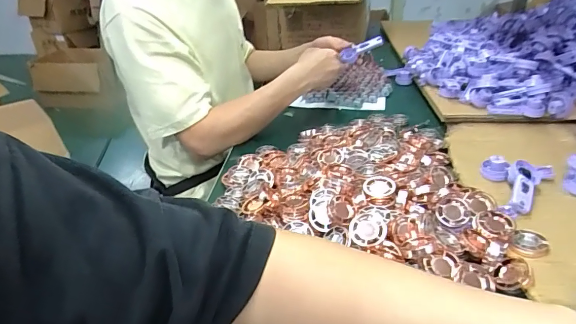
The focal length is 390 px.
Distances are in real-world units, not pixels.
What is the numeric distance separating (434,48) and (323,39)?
0.33 meters

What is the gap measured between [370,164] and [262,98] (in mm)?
251

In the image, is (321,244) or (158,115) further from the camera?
(158,115)

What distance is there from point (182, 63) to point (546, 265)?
0.61 meters

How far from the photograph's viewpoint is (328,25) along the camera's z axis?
4.108ft

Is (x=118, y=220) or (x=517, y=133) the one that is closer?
(x=118, y=220)

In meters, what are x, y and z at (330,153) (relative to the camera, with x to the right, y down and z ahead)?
(0.066, -0.012, 0.605)

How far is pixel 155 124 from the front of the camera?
70.6cm

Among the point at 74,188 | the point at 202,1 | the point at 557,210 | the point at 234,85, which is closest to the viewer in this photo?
the point at 74,188

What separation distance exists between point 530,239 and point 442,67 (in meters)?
0.54

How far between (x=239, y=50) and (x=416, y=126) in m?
0.44

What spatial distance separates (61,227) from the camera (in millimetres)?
215

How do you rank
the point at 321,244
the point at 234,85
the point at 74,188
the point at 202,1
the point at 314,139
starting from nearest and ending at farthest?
the point at 74,188 < the point at 321,244 < the point at 314,139 < the point at 202,1 < the point at 234,85

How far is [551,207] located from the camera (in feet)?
1.66

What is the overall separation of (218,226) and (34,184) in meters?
0.12

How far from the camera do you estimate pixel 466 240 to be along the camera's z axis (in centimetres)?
43.9

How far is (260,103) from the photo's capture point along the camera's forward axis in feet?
2.33

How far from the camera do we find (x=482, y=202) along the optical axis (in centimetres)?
48.9

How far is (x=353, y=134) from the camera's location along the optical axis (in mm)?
695

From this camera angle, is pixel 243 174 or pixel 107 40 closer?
pixel 243 174

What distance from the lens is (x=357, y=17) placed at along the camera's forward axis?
1.21 metres

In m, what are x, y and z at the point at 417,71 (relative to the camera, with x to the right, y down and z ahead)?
(0.307, -0.213, 0.929)

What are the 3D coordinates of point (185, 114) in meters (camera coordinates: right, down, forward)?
(-0.178, -0.083, 0.686)
